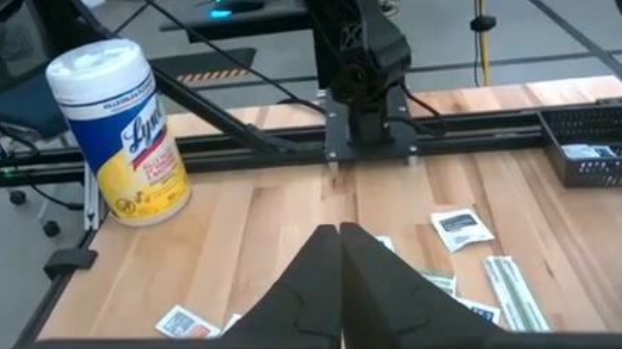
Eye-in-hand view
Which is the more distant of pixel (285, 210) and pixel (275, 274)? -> pixel (285, 210)
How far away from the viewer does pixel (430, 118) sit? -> 66.2 cm
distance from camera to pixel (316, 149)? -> 63.0 cm
